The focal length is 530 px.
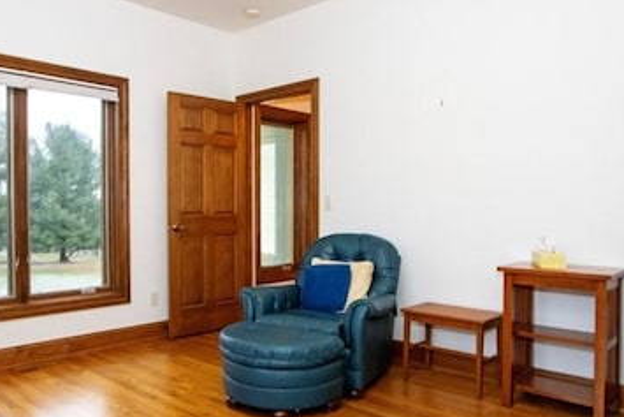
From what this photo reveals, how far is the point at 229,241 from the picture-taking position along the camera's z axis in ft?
16.1

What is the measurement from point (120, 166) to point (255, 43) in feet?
5.79

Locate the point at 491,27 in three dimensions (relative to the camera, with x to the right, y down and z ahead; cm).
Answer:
(114, -117, 361)

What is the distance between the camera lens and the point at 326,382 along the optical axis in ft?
9.51

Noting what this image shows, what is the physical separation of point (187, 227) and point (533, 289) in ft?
8.84

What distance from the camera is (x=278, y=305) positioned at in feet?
11.6

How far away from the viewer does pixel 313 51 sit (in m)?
4.56

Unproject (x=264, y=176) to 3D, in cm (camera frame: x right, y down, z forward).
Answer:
(-62, -40, 676)

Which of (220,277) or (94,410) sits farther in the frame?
(220,277)

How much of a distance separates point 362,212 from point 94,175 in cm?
221

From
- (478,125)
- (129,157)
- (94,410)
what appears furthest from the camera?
(129,157)

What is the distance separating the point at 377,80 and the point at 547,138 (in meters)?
1.32

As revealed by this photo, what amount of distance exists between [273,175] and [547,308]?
4.11m

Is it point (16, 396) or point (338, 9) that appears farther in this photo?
point (338, 9)

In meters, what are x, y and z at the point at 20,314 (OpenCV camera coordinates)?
(-2.10, 0.76, 3.64)

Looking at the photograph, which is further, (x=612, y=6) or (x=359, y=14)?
(x=359, y=14)

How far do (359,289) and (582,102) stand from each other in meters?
1.71

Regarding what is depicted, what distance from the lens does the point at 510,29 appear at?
11.6 ft

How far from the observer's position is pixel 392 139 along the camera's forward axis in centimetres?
407

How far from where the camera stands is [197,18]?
188 inches

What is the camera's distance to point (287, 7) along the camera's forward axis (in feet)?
15.0

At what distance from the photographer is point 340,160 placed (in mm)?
4384

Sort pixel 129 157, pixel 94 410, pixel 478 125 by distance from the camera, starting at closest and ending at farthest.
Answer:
pixel 94 410
pixel 478 125
pixel 129 157
